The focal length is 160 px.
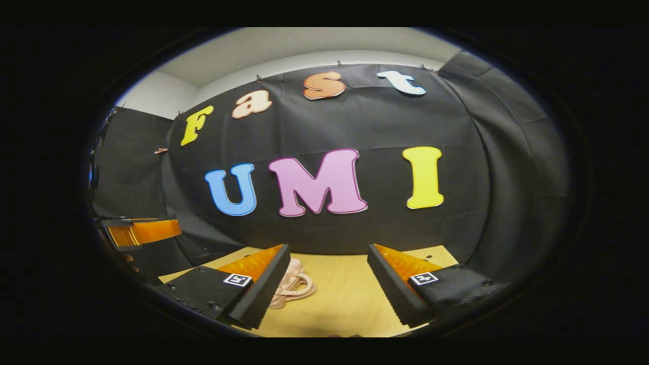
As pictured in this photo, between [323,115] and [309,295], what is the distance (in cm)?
76.8

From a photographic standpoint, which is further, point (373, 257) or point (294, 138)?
point (294, 138)

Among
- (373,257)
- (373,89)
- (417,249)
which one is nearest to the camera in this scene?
(373,257)

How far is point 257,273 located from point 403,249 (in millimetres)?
708

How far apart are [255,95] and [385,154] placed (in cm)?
70.8

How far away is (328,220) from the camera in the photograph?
2.043 ft

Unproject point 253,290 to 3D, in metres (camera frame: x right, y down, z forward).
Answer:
(-0.042, 0.063, 0.063)

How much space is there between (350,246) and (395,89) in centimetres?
83.4

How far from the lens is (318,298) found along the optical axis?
0.405m

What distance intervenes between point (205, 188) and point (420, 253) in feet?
3.844

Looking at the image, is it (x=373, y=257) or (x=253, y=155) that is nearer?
(x=373, y=257)

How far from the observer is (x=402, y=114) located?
0.469 meters

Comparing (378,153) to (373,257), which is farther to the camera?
(378,153)

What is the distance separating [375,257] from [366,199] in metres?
0.473

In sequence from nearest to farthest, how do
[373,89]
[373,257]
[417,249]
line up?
[373,257]
[373,89]
[417,249]

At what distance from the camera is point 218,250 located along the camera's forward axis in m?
0.771

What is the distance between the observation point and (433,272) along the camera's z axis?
0.215ft

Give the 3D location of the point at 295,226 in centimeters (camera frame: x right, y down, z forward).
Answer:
(-13.0, 16.1, 65.9)

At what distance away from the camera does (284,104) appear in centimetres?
53.4

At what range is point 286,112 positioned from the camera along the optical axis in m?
0.540

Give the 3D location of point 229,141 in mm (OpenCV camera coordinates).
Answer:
(-483, -305, 612)

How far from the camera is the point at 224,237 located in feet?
2.515

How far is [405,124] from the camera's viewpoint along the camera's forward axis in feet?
1.568
